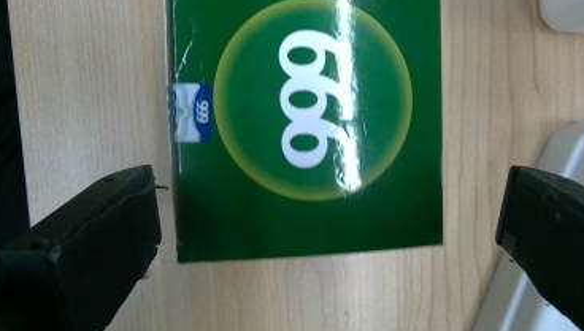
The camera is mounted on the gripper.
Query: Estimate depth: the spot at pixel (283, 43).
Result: 9.1 cm.
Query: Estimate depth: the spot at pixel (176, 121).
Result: 9.1 cm.
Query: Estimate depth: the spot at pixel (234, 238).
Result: 9.5 cm.
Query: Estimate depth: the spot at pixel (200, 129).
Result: 9.2 cm.
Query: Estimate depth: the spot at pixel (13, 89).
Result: 24.6 cm.
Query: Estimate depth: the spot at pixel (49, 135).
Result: 15.9 cm.
